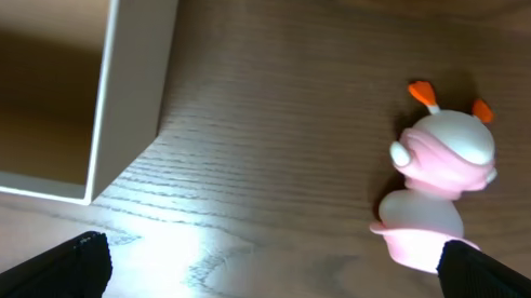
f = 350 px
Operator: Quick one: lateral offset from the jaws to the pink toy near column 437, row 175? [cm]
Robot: 10.1 cm right
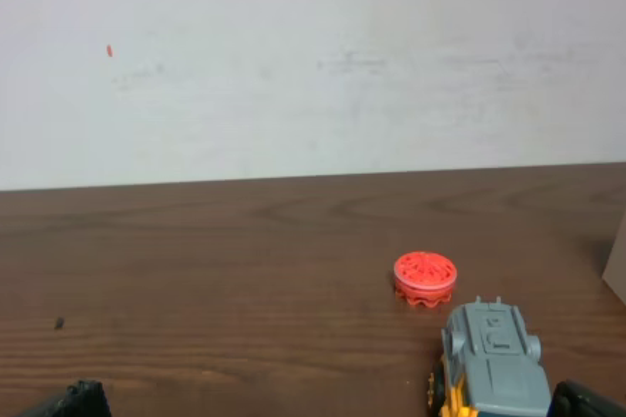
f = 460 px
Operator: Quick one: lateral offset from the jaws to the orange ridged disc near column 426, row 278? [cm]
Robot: 8.7 cm right
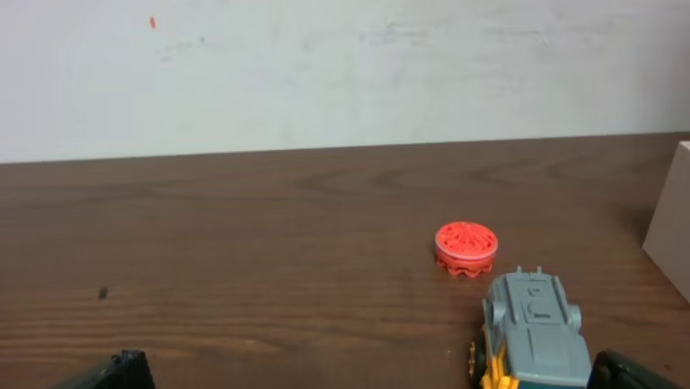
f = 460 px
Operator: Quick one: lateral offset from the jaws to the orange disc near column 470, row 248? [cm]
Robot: 9.0 cm right
